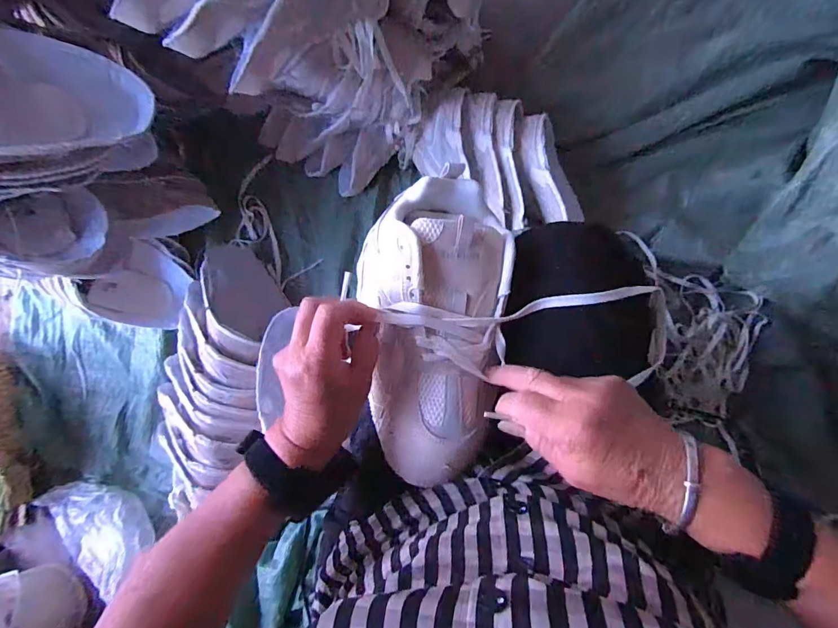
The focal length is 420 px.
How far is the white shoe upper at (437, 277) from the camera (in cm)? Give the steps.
Opposite edges: (449, 163), (414, 486)
Physical span: about 27.3 cm
Span in the image = sqrt((449 - 414)^2 + (486 - 163)^2) = 325 px
Depth = focal length * physical span / span in the image = 420 * 27.3 / 325 = 35.3 cm
